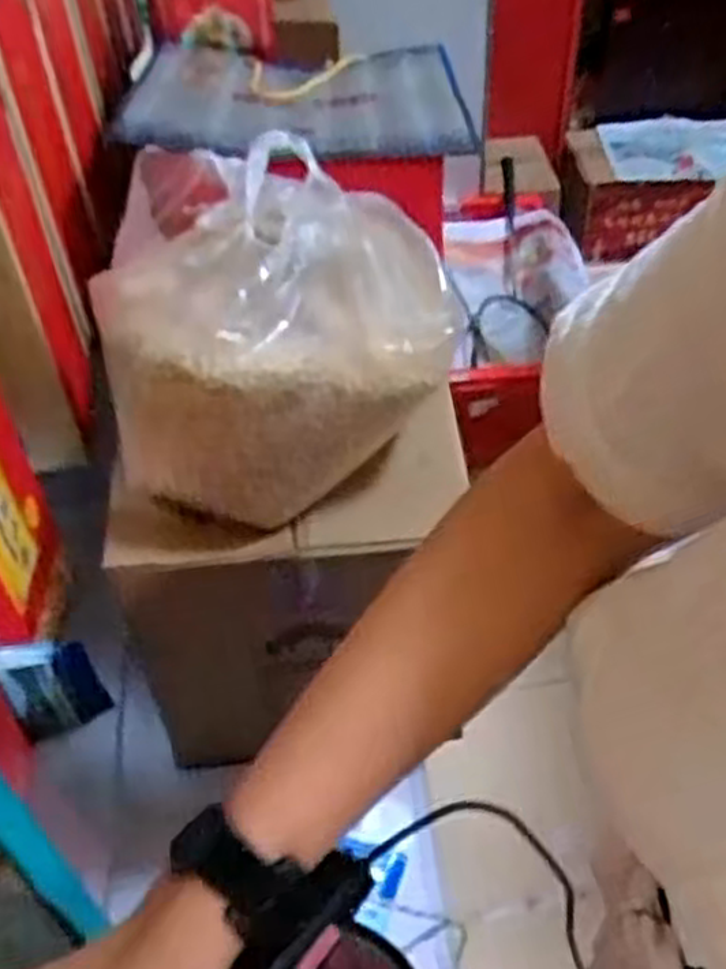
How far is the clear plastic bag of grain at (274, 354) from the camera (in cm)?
68.8
